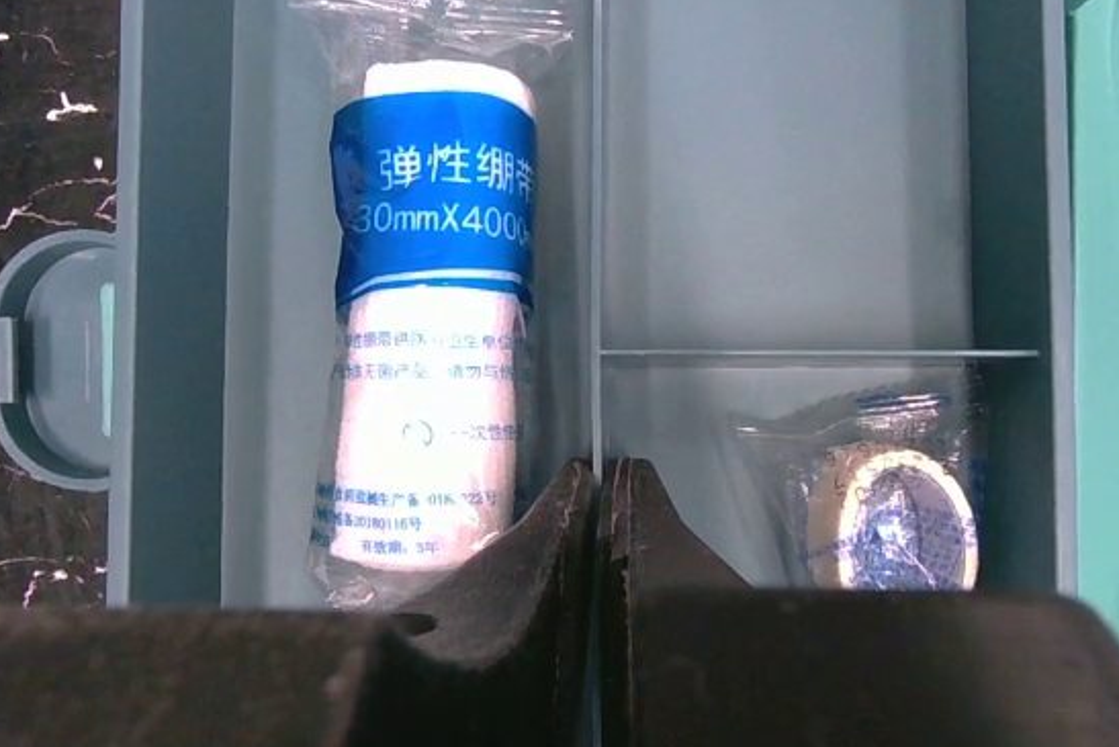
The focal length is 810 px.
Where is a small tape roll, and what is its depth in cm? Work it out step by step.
Pixel: (892, 524)
Endpoints: (809, 516), (972, 516)
Apparent size = 972 − 809 = 163 px
True size ≈ 2.8 cm
Distance = focal length × true size ÷ apparent size = 810 × 2.8 ÷ 163 = 13.9 cm
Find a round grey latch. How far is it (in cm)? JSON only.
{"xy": [52, 297], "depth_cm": 15.3}
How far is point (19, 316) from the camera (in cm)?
15.2
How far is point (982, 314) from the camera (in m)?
0.150
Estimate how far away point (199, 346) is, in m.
0.141
